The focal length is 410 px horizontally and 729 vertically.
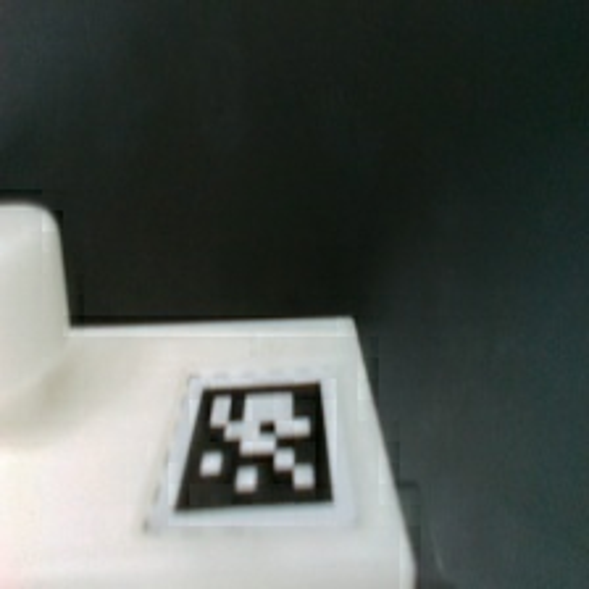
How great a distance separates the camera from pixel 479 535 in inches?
4.69

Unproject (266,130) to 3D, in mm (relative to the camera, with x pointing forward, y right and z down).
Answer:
(100, -8, -22)

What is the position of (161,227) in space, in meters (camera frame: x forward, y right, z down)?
(0.101, -0.033, -0.009)

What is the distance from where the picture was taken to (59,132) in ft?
0.318

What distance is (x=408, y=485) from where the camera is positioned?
11.6 cm

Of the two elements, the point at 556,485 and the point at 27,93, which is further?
the point at 556,485

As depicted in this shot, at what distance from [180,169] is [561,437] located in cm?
11.1

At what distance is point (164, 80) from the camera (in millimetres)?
97

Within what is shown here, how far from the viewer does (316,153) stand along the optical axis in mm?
101

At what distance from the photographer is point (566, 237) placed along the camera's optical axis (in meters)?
0.108

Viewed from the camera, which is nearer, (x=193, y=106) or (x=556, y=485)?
(x=193, y=106)

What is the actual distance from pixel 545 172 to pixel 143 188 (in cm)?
10.0

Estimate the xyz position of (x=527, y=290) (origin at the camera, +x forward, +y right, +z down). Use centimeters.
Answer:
(11.0, 6.0, 0.0)

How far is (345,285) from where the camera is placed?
0.349 ft

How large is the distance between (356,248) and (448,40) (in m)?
0.035

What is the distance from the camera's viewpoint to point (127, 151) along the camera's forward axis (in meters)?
0.098

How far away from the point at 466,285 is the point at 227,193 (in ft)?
0.206

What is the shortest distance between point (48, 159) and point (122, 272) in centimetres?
2.2

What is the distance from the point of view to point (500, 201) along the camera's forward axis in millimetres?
106

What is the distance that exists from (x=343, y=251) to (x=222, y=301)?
0.031 meters
